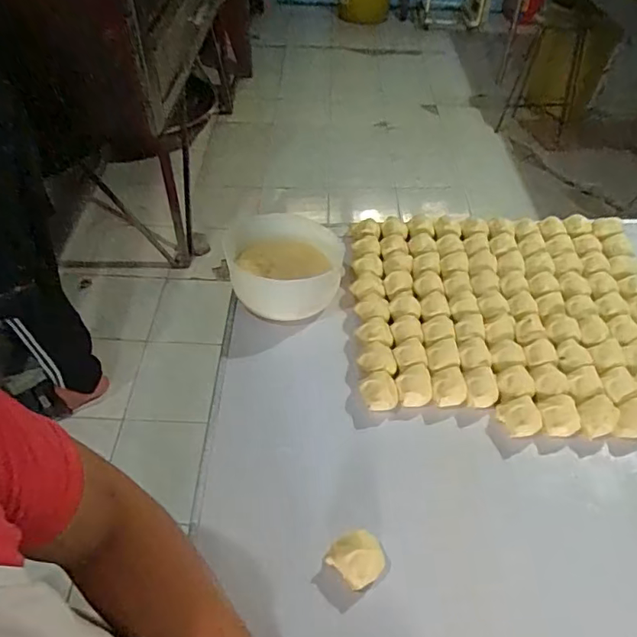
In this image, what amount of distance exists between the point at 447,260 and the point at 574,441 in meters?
0.327

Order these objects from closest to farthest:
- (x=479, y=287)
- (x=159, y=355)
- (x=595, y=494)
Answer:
1. (x=595, y=494)
2. (x=479, y=287)
3. (x=159, y=355)

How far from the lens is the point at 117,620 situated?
41.8 centimetres

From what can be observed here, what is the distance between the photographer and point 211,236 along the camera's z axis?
88.74 inches

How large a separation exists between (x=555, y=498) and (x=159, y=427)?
1.248 metres

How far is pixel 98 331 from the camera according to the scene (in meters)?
1.885

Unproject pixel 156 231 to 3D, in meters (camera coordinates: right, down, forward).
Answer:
(-0.685, -0.371, 2.257)

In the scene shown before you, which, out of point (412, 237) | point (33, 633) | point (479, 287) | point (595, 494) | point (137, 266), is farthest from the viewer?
point (137, 266)

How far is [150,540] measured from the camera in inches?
16.63

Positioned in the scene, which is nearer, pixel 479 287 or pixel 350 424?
pixel 350 424

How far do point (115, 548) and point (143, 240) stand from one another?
200.8 centimetres

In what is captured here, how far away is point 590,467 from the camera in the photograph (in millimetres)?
644

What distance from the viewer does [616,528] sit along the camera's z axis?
1.957 ft

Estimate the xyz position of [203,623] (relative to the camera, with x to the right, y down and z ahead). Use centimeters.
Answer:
(-9.3, 24.6, 43.0)

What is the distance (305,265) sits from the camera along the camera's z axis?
846 mm

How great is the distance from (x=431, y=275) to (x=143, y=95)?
1327 mm

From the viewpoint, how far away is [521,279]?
0.804 m

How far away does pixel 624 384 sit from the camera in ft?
2.234

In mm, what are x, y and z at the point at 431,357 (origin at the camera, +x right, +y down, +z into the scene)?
(153, 52, 723)

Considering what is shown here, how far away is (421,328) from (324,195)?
84.84 inches

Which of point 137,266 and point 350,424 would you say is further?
point 137,266

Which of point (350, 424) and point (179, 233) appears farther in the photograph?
point (179, 233)

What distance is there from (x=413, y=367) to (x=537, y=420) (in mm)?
164
